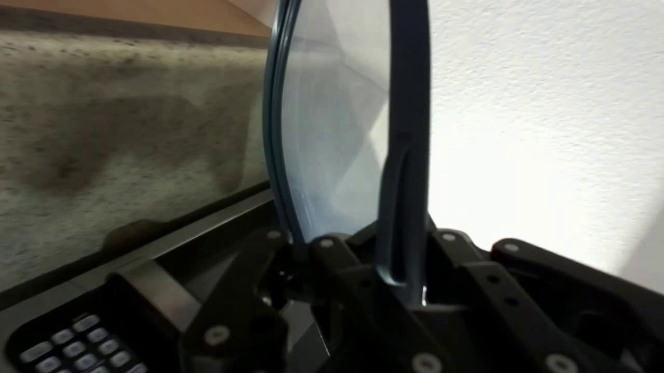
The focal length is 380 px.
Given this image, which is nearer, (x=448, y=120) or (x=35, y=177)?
(x=35, y=177)

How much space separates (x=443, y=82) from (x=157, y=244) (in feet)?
1.404

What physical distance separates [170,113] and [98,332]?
7.90 inches

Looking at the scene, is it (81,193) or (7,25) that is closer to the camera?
(7,25)

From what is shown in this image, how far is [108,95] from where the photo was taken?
29.2 cm

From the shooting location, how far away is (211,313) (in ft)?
0.306

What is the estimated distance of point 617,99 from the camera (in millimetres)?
463

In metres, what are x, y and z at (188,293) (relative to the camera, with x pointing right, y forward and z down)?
(-0.137, 0.356, 0.100)

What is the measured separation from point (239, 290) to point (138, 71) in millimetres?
271

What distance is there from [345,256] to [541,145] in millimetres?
494

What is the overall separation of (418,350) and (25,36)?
0.286 metres

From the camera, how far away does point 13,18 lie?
0.231m

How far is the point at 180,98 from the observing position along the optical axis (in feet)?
1.168

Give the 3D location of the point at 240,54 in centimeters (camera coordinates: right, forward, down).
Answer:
(-9.7, 39.3, -13.8)

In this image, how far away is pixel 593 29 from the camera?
45.0cm

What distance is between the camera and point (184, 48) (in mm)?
335

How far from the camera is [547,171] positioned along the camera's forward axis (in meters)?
0.527

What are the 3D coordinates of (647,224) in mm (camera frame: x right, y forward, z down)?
(408, 497, 49)

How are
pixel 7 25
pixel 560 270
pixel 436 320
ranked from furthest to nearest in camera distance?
pixel 7 25 > pixel 560 270 > pixel 436 320

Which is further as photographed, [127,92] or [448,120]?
[448,120]

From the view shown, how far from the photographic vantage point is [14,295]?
1.055 ft

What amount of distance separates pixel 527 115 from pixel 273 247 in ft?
1.626

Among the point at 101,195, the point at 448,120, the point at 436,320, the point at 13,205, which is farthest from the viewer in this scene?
the point at 448,120
